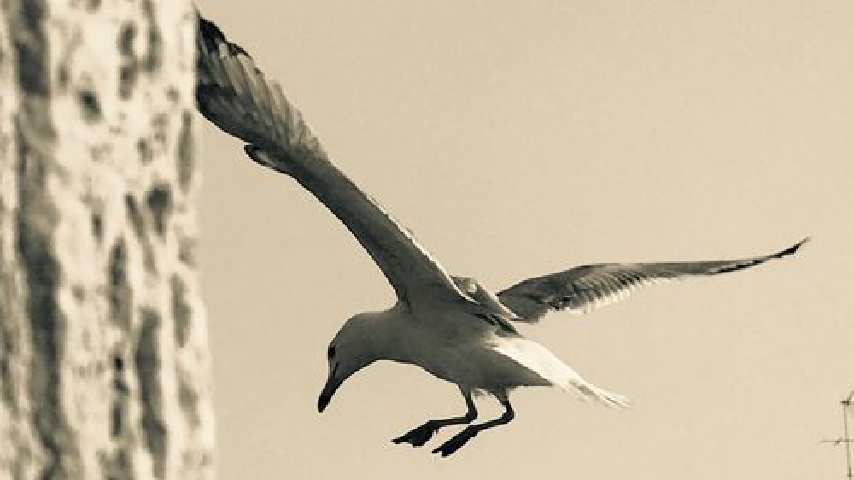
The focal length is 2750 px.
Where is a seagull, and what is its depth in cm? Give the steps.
Pixel: (417, 279)
Edges: (197, 99), (627, 402)
Apparent size = sqrt((627 - 197)^2 + (402 - 99)^2) = 526 px
True size ≈ 80.0 cm
Distance = focal length * true size / apparent size = 2750 * 80.0 / 526 = 418.3 cm
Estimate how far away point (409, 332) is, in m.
4.219
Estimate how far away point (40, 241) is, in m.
1.750
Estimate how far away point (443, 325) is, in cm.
420.9
